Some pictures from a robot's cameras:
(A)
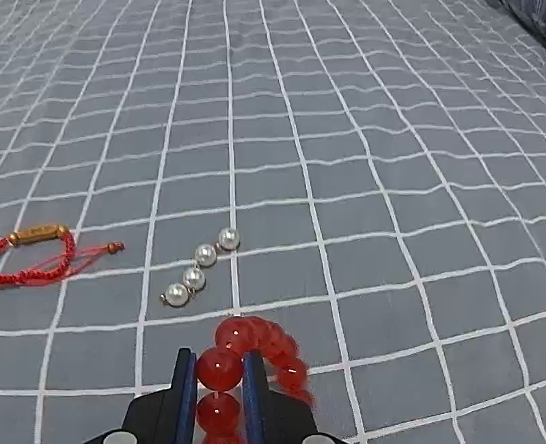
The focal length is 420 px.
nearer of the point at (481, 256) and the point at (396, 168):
the point at (481, 256)
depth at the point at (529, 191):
27.3 cm
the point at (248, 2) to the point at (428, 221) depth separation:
28.5 cm
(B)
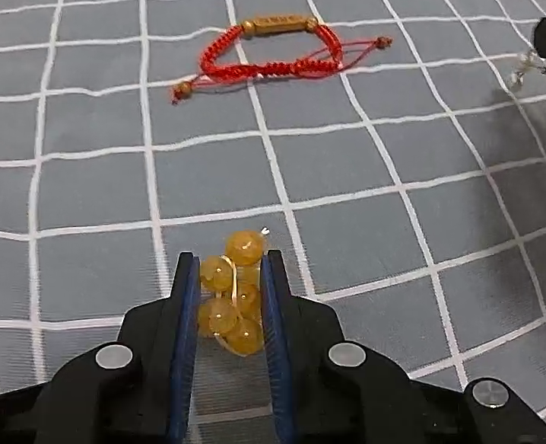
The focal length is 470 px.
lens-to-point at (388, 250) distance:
17.6 cm
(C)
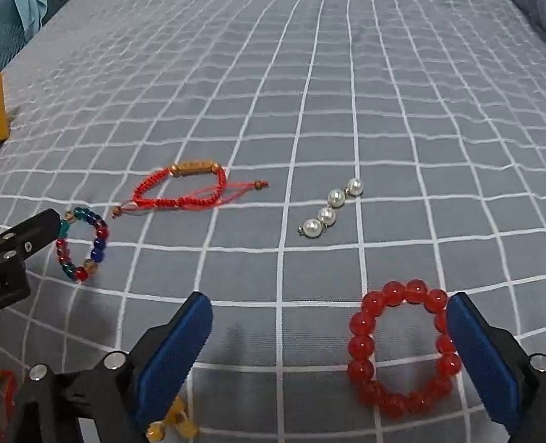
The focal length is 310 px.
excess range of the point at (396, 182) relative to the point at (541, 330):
8.0 cm
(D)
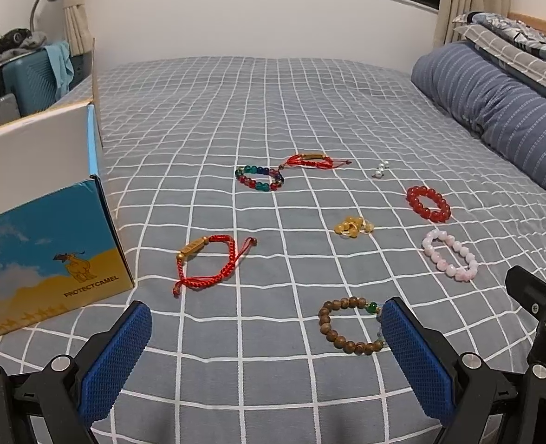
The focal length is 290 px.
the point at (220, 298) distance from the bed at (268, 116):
50.1 cm
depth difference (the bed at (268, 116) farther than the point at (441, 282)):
37.7 cm
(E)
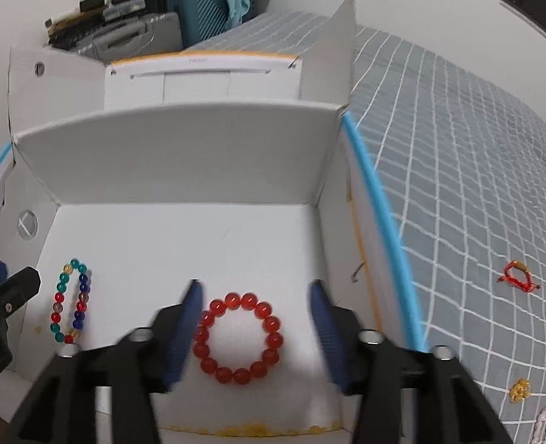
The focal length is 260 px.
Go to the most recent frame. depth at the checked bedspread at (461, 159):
37.5 cm
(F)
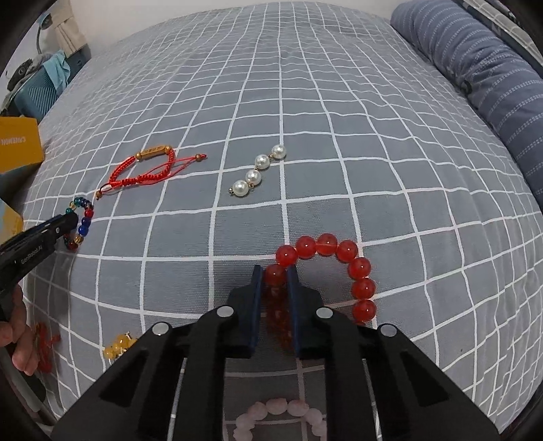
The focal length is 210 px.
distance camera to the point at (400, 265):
12.1 cm
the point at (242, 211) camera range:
14.1 cm
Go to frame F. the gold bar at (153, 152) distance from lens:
16.8 cm
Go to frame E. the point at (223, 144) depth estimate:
20.1 cm
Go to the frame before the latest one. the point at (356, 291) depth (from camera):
15.6 cm
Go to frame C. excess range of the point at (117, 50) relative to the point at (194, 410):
31.4 cm
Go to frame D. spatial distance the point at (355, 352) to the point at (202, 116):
59.4 cm
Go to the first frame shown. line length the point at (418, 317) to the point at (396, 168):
11.9 cm
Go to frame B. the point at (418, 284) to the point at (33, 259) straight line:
14.3 cm
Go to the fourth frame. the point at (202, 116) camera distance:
61.8 cm
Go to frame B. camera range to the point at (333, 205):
18.2 cm
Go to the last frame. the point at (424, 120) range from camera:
20.5 cm
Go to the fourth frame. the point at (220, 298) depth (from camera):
22.7 cm
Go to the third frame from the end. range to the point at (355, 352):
18.7 cm
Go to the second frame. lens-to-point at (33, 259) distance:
15.6 cm
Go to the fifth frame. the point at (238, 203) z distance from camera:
26.4 cm
